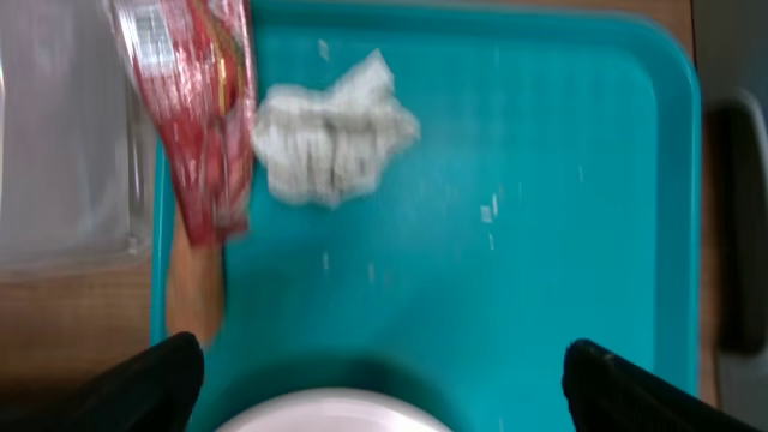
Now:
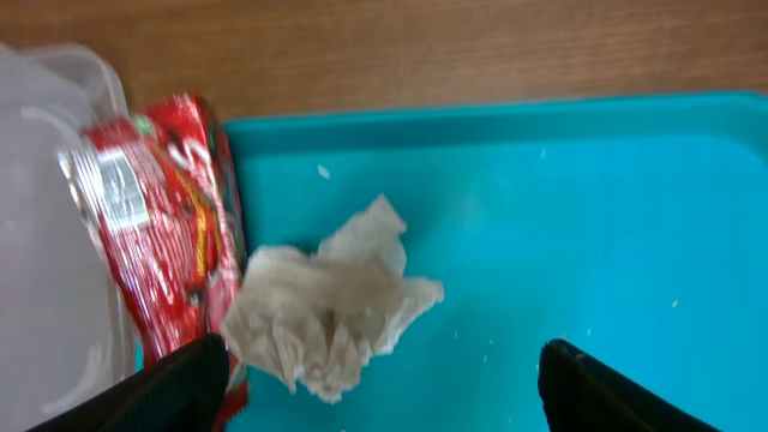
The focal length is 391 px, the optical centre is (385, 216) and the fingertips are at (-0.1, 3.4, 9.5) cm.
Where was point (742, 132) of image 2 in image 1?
[636, 57]
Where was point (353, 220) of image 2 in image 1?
[352, 68]
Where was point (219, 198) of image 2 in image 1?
[245, 45]
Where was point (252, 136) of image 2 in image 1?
[267, 9]
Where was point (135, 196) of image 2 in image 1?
[164, 40]
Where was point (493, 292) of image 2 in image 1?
[451, 152]
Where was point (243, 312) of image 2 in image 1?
[265, 122]
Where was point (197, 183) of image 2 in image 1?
[229, 31]
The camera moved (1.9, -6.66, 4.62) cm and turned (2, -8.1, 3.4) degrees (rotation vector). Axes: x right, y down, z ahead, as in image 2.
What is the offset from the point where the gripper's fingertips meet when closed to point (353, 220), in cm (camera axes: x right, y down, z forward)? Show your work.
Same point in image 1: (352, 68)
Lens distortion: small
With the camera's turn undone = (352, 68) rotated by (-2, 8.1, -3.4) degrees = (399, 84)
Parallax in y = 84 − 220 = -136 px
Pixels from centre = 84 − 216 = -132 px
Depth = (focal length × move down − pixels from centre × move ahead) ÷ parallax = (391 × (-6.66) − (-132) × 4.62) ÷ (-136) = (-2604.06 − (-609.84)) ÷ (-136) = -1994.22 ÷ (-136) = 14.7 cm
Right of the camera = (x − centre x) × depth ÷ focal length = (353 − 385) × 14.7 ÷ 391 = -1.2 cm
Down from the camera = (y − centre y) × depth ÷ focal length = (220 − 216) × 14.7 ÷ 391 = 0.2 cm
From the fingertips = (right, down, depth) − fingertips = (-1.2, 0.2, 14.7) − (-0.1, 3.4, 9.5) = (-1.1, -3.2, 5.2) cm
Between the fingers? no
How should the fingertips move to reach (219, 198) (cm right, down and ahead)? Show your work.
Same point in image 1: (245, 45)
Lens distortion: small
With the camera's turn undone = (245, 45) rotated by (-2, 8.1, -3.4) degrees = (297, 74)
Parallax in y = 74 − 198 = -124 px
Pixels from centre = 74 − 216 = -142 px
Depth = (focal length × move down − pixels from centre × move ahead) ÷ parallax = (391 × (-6.66) − (-142) × 4.62) ÷ (-124) = (-2604.06 − (-656.04)) ÷ (-124) = -1948.02 ÷ (-124) = 15.7 cm
Right of the camera = (x − centre x) × depth ÷ focal length = (219 − 385) × 15.7 ÷ 391 = -6.7 cm
Down from the camera = (y − centre y) × depth ÷ focal length = (198 − 216) × 15.7 ÷ 391 = -0.7 cm
From the fingertips = (right, down, depth) − fingertips = (-6.7, -0.7, 15.7) − (-0.1, 3.4, 9.5) = (-6.6, -4.1, 6.2) cm
Between the fingers? no
